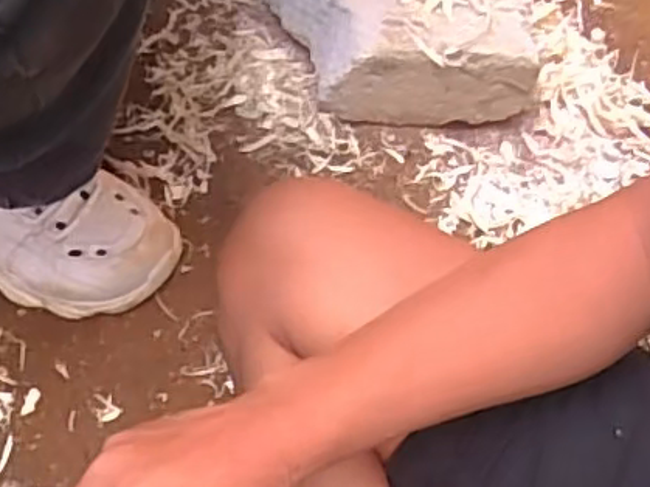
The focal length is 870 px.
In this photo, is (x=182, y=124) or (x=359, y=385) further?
(x=182, y=124)

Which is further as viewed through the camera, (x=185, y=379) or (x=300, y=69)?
(x=300, y=69)

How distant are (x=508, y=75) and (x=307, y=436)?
0.36 metres

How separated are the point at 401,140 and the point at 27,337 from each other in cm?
32.2

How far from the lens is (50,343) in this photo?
25.68 inches

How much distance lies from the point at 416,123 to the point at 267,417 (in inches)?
13.40

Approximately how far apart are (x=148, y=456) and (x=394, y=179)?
33.2cm

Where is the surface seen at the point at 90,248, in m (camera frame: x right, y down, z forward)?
(-0.170, 0.004, 0.630)

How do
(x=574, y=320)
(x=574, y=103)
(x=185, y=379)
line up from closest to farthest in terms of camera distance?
(x=574, y=320) → (x=185, y=379) → (x=574, y=103)

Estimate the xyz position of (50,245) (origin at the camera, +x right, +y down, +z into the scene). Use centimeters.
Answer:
(-20.2, 0.2, 63.8)

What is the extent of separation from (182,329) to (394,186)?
190 millimetres

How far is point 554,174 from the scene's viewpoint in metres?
0.66

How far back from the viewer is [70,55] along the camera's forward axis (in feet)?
1.36

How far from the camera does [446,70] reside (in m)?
0.64

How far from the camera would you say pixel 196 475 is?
37.6cm

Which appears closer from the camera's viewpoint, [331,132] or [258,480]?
[258,480]

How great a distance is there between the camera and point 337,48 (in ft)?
2.15

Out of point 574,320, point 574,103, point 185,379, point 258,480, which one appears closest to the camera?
point 258,480

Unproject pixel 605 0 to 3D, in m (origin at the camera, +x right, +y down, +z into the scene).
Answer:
(0.311, -0.269, 0.962)

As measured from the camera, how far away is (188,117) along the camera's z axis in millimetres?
742

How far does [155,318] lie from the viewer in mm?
649

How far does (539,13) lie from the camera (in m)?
0.75

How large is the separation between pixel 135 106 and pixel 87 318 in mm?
209
